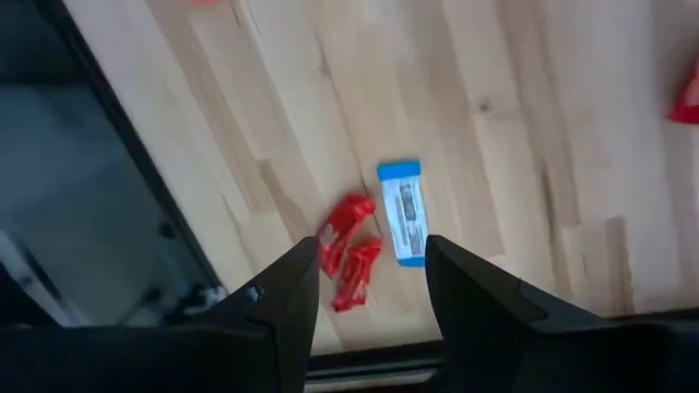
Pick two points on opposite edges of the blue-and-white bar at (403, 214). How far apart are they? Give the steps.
Real size ~ 3.2 cm
Edges: (386, 217), (425, 212)
Size in the image = sqrt((425 - 386)**2 + (217 - 212)**2) = 39 px
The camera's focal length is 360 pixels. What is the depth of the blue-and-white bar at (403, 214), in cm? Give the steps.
Distance from the camera = focal length * real size / size in the image = 360 * 3.2 / 39 = 29.5 cm
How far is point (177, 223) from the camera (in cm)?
35.0
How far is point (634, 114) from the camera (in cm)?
23.3
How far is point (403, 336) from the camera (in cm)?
35.0
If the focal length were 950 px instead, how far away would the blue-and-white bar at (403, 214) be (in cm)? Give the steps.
Distance from the camera = focal length * real size / size in the image = 950 * 3.2 / 39 = 77.9 cm
